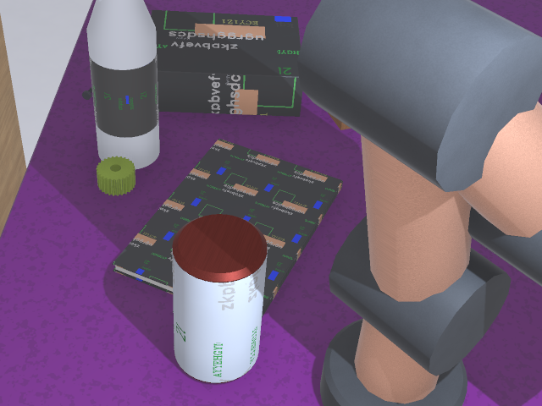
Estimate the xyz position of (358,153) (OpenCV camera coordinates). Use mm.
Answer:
(90, -51, 867)

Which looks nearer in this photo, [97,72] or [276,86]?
[97,72]

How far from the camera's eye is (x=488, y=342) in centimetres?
69.2

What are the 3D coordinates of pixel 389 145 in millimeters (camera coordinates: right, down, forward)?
(55, -27, 392)

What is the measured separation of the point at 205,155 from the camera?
0.83 meters

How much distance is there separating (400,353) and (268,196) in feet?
0.88

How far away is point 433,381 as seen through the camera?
59.9 cm

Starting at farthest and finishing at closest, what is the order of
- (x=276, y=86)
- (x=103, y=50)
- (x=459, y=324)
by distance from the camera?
(x=276, y=86) → (x=103, y=50) → (x=459, y=324)

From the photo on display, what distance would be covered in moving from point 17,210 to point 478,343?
1.389 feet

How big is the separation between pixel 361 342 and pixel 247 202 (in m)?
0.23

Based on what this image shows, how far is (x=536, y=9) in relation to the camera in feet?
3.68

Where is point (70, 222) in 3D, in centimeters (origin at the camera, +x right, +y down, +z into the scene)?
(-18.0, 1.7, 76.7)

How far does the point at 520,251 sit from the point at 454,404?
188 mm

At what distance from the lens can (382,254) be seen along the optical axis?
49.8 cm

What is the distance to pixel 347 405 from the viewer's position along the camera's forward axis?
59.9 centimetres

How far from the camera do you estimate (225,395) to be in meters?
0.64

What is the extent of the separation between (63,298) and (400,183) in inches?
14.50

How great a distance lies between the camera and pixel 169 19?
94.0cm

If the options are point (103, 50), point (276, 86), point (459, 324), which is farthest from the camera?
point (276, 86)

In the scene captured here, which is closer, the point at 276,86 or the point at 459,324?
the point at 459,324

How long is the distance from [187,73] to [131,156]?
113 millimetres

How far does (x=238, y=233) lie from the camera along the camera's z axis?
595 mm
